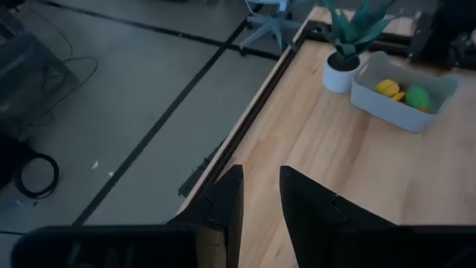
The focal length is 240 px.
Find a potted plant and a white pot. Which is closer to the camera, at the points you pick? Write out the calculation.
Potted plant: pixel (354, 33), depth ~ 54.1 cm
White pot: pixel (336, 78), depth ~ 63.9 cm
Depths: 54.1 < 63.9
Closer to the camera: potted plant
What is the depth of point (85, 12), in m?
3.34
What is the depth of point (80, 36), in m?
2.94
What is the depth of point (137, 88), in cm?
222.2
